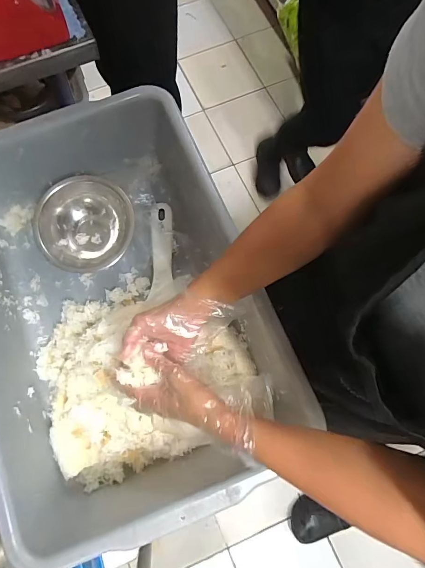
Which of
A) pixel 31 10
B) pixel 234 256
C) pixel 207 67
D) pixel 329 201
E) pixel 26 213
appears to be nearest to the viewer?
pixel 329 201

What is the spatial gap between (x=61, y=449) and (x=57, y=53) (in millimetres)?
626

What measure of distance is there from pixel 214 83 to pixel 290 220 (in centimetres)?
149.7

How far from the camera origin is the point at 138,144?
643 mm

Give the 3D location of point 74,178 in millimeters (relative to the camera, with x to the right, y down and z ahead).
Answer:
(-252, -191, 571)

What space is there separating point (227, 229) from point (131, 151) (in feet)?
0.90

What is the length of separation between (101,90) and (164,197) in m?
1.14

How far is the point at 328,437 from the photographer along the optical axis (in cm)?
36.5

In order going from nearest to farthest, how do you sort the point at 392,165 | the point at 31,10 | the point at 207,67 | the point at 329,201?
the point at 392,165 → the point at 329,201 → the point at 31,10 → the point at 207,67

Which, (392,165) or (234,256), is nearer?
(392,165)

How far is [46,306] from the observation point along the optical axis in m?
0.61

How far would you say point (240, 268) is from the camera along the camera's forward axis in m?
0.41

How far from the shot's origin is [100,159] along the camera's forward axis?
0.63 metres

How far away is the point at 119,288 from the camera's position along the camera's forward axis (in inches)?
24.13

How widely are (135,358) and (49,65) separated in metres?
0.49

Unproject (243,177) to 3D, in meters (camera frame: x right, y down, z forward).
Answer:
(0.115, -0.460, 1.448)

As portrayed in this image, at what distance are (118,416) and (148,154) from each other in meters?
0.50

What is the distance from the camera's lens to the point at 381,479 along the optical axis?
12.57 inches

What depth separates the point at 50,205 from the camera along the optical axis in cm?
57.0

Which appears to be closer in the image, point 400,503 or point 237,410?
point 400,503

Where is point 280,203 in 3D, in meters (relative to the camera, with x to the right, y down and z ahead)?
(0.070, -0.089, 0.381)

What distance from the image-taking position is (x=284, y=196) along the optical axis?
1.246 feet

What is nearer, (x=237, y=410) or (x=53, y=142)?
(x=237, y=410)
